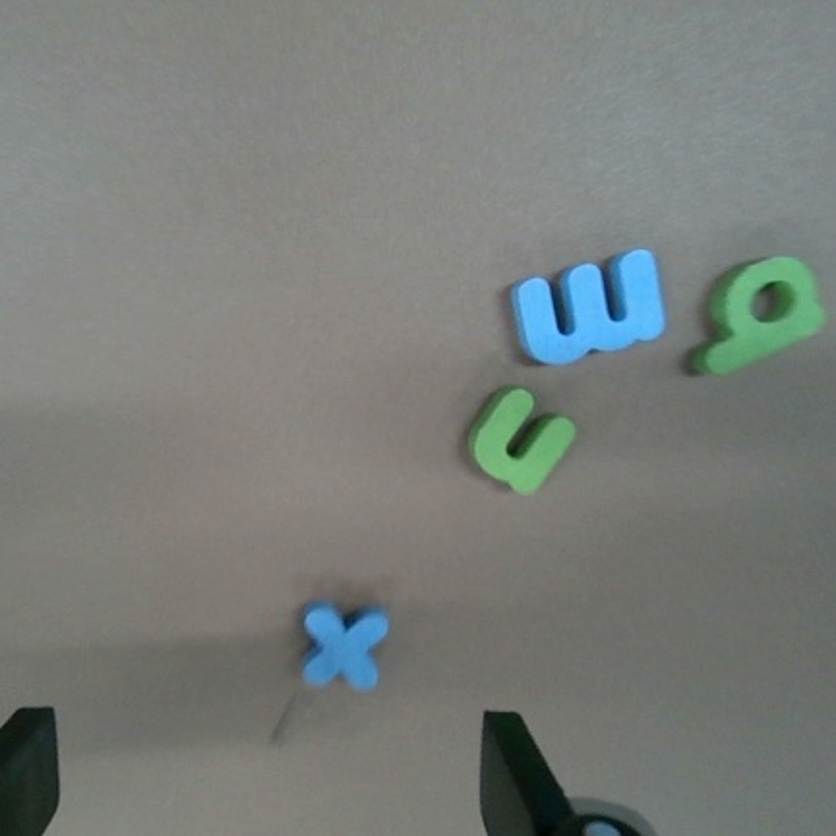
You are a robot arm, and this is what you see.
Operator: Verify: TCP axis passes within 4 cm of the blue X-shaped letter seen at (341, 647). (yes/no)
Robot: yes
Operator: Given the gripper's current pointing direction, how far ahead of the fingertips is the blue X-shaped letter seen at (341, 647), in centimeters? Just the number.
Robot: 5.6
